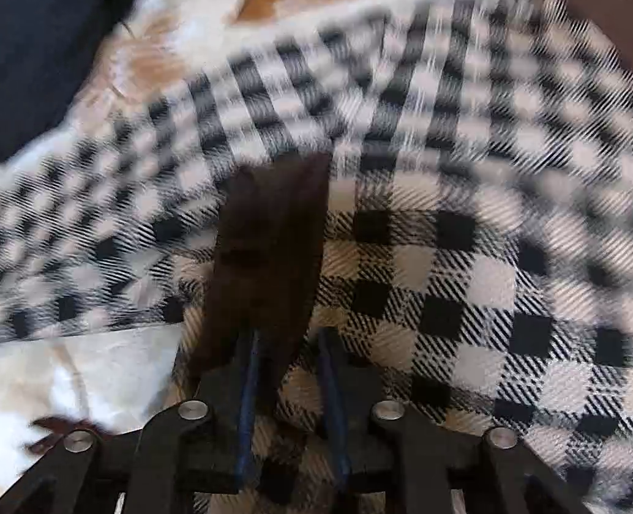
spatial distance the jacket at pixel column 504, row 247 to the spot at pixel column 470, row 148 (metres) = 0.062
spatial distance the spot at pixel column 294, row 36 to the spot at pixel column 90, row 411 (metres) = 0.238
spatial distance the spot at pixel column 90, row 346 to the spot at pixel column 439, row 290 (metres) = 0.152
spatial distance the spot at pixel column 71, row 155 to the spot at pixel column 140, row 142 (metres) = 0.063
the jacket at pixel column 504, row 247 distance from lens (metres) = 0.102
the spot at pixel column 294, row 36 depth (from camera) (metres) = 0.207
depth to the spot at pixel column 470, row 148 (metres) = 0.146
